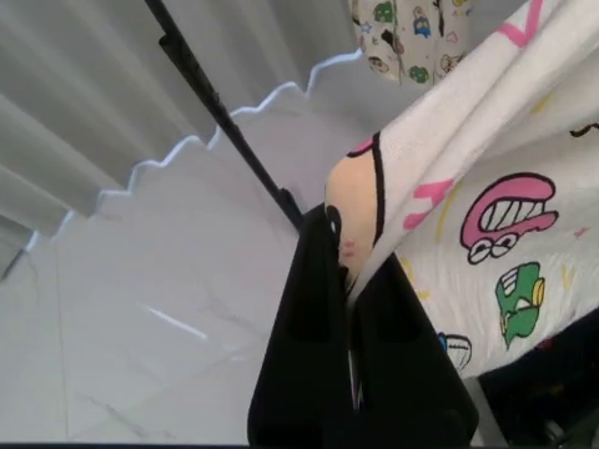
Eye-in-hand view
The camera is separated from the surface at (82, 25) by 107.2 centimetres.
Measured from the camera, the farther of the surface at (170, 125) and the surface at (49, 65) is the surface at (170, 125).
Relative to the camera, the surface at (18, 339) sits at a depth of 130.6 centimetres.
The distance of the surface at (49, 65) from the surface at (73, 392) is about 94.2 centimetres.
